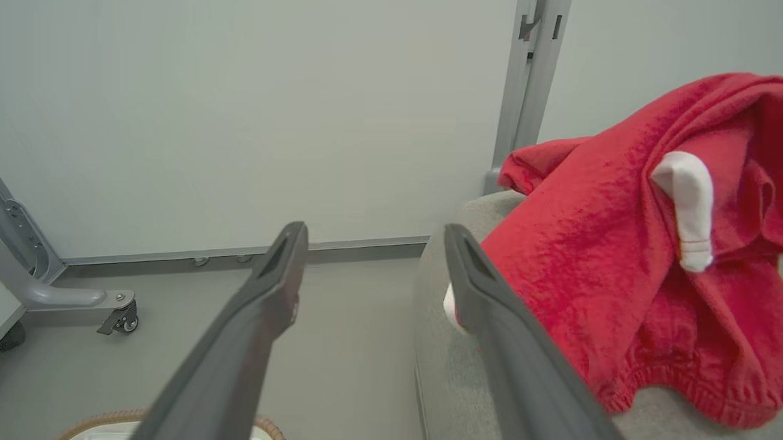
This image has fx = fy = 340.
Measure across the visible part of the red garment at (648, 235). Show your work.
Real span: about 18.8 cm
Edges: (630, 406), (664, 95)
Span in pixels = sqrt((664 - 630)^2 + (406 - 95)^2) = 313 px
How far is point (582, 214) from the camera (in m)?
0.208
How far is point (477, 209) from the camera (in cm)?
39.3
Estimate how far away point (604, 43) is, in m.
0.552
